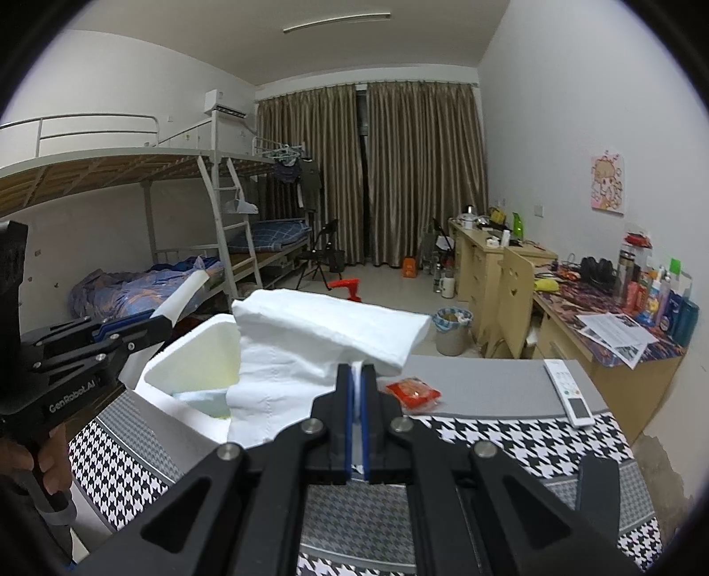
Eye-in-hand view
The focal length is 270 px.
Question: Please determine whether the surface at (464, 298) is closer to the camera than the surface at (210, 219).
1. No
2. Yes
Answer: 2

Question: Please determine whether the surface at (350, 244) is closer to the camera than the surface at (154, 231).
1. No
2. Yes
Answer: 1

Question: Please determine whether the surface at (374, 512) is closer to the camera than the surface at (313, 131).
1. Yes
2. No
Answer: 1

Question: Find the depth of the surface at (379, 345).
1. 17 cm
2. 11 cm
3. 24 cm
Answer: 2

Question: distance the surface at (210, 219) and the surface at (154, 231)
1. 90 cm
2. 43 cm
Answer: 1

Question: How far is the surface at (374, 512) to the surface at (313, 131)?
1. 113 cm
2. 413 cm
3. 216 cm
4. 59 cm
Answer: 2

